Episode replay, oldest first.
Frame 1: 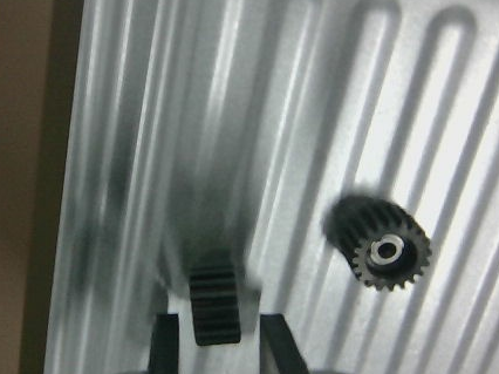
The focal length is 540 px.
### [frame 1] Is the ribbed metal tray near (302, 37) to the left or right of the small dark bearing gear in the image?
Left

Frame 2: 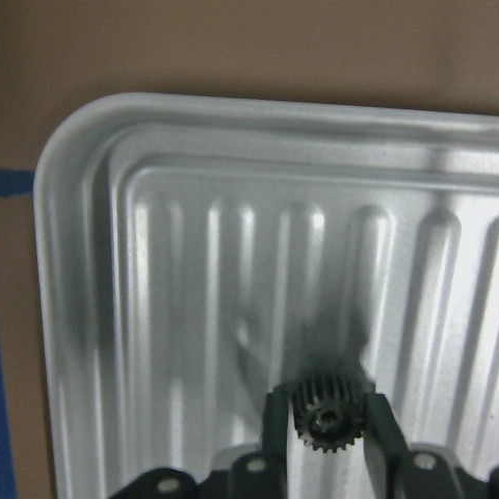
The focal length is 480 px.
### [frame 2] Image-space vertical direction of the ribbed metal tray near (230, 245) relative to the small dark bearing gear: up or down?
Up

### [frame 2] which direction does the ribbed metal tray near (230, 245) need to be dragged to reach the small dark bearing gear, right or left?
Right

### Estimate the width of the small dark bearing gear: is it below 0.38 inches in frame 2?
No

